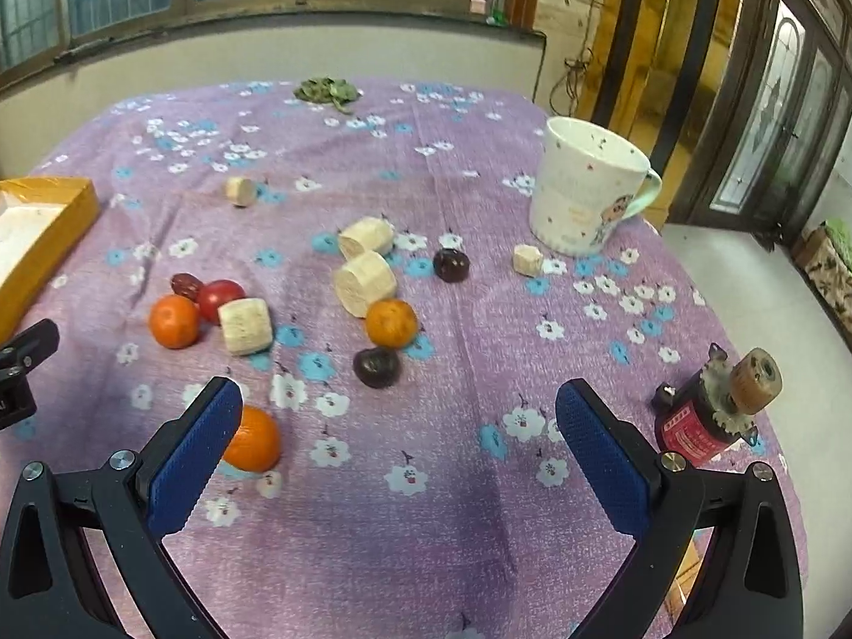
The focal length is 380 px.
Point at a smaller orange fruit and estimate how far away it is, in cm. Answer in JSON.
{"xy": [391, 325], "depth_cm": 21.9}
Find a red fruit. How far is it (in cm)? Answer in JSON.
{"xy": [218, 292], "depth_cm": 22.3}
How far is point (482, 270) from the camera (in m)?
0.293
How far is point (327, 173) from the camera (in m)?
0.385
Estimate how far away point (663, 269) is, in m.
0.298
